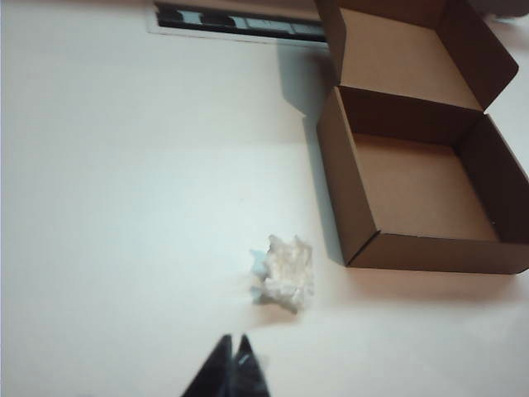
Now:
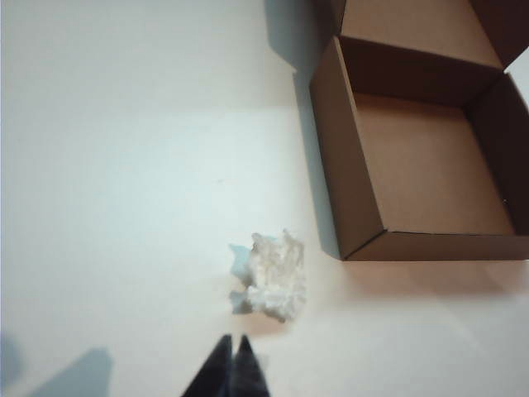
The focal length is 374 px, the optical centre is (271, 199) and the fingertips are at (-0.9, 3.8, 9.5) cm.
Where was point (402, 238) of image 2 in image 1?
[393, 239]
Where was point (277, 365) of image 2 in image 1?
[286, 353]
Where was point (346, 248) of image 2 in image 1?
[349, 255]
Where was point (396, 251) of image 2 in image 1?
[392, 257]
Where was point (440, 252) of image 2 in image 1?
[432, 259]
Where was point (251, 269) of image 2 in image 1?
[268, 265]
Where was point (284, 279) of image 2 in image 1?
[296, 276]
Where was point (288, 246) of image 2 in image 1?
[298, 249]
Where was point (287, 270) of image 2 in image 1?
[298, 268]
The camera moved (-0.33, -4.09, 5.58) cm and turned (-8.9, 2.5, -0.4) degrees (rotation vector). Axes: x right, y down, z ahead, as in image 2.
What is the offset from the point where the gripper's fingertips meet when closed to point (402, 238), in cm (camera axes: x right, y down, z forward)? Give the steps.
Match in image 1: (393, 239)
Lens distortion: small
With the camera's turn undone = (393, 239) rotated by (8.9, -2.5, 0.4) degrees = (375, 181)
Shift in y = 181 − 238 = -57 px
Pixels from centre = 181 − 199 = -18 px
Depth = (focal length × move down − pixels from centre × move ahead) ÷ shift = (374 × (-4.09) − (-18) × 5.58) ÷ (-57) = (-1529.66 − (-100.44)) ÷ (-57) = -1429.22 ÷ (-57) = 25.1 cm
Right of the camera = (x − centre x) × depth ÷ focal length = (402 − 271) × 25.1 ÷ 374 = 8.8 cm
Down from the camera = (y − centre y) × depth ÷ focal length = (238 − 199) × 25.1 ÷ 374 = 2.6 cm
From the fingertips = (right, down, depth) − fingertips = (8.8, 2.6, 25.1) − (-0.9, 3.8, 9.5) = (9.7, -1.2, 15.6) cm
If I closed now, would that point be between the fingertips? no
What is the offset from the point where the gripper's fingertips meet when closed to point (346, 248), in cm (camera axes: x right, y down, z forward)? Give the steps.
Match in image 1: (349, 255)
Lens distortion: small
With the camera's turn undone = (349, 255) rotated by (8.9, -2.5, 0.4) degrees = (331, 197)
Shift in y = 197 − 248 = -51 px
Pixels from centre = 197 − 199 = -2 px
Depth = (focal length × move down − pixels from centre × move ahead) ÷ shift = (374 × (-4.09) − (-2) × 5.58) ÷ (-51) = (-1529.66 − (-11.16)) ÷ (-51) = -1518.5 ÷ (-51) = 29.8 cm
Right of the camera = (x − centre x) × depth ÷ focal length = (346 − 271) × 29.8 ÷ 374 = 6.0 cm
Down from the camera = (y − centre y) × depth ÷ focal length = (248 − 199) × 29.8 ÷ 374 = 3.9 cm
From the fingertips = (right, down, depth) − fingertips = (6.0, 3.9, 29.8) − (-0.9, 3.8, 9.5) = (6.9, 0.1, 20.3) cm
If I closed now, would that point be between the fingertips? no
